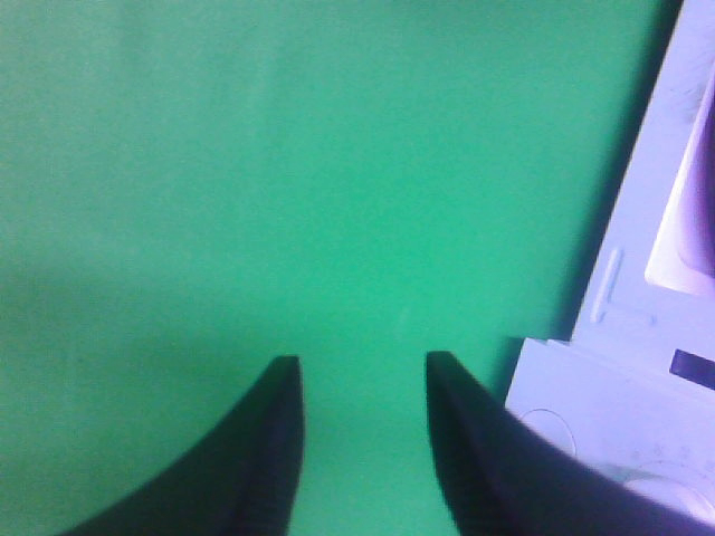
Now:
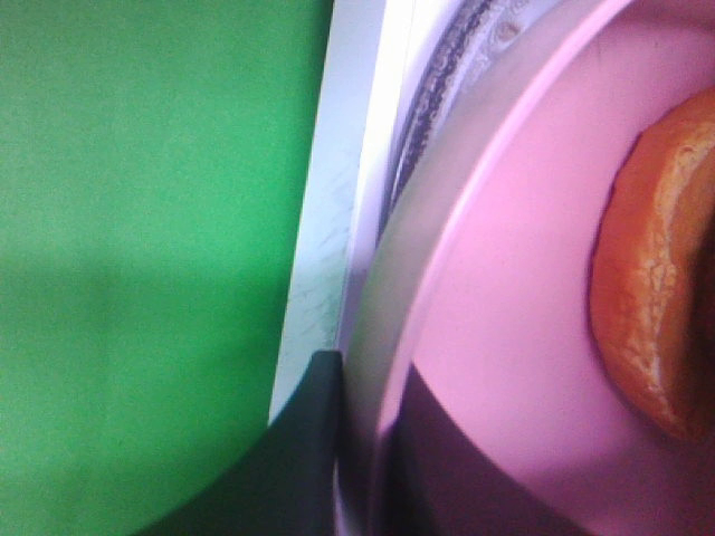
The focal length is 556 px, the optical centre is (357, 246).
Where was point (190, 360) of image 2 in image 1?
[592, 127]
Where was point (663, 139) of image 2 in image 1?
out of view
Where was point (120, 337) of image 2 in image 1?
[574, 100]
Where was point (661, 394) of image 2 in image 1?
out of view
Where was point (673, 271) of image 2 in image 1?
out of view
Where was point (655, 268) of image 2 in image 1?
out of view
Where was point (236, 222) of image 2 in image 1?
[626, 61]
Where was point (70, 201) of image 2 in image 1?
[578, 20]
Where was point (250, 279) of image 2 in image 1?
[622, 95]
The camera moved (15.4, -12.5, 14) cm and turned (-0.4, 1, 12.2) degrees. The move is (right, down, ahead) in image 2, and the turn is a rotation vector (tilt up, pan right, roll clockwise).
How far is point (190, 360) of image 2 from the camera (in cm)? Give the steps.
In image 1: (592, 127)
Lens distortion: small
Corrected for the turn = (592, 127) rotated by (0.4, -1, -12.2) degrees = (551, 78)
Parallax in x = 551 − 190 = 361 px
Pixels from centre = 551 − 357 = 194 px
Depth = (focal length × move right − pixels from centre × move ahead) / parallax = (556 × 15.4 − 194 × 14) / 361 = (8562.4 − 2716) / 361 = 5846.4 / 361 = 16.2 cm
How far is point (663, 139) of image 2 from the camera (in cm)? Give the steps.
In image 1: out of view, so can't triangulate
Depth ≈ 13.8 cm
